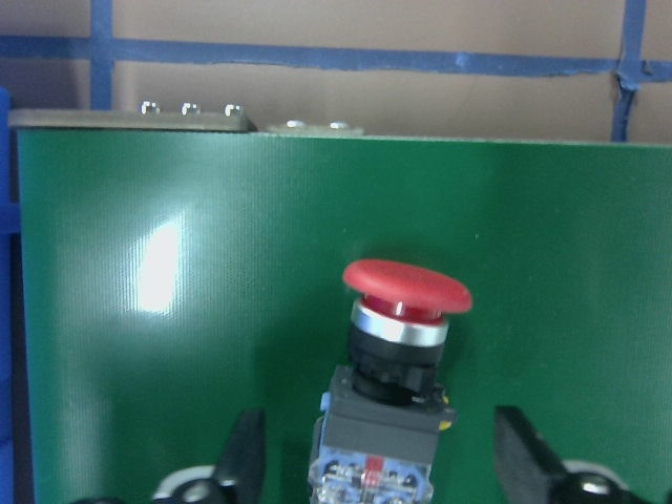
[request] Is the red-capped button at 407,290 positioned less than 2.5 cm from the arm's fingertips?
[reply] No
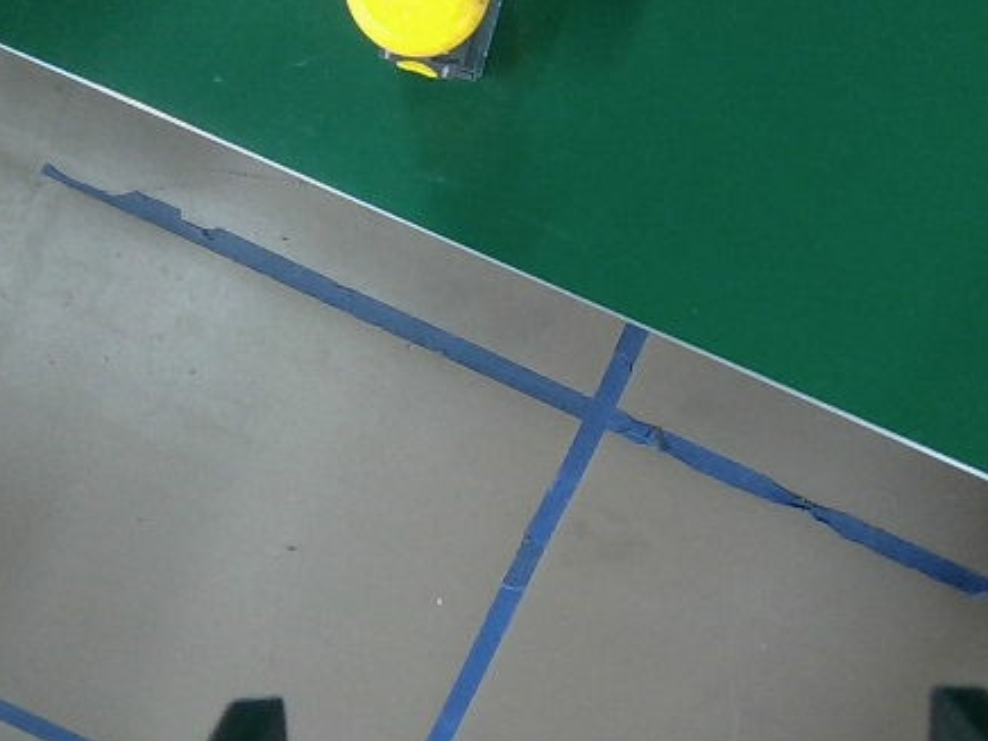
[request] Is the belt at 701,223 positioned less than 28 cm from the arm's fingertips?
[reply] Yes
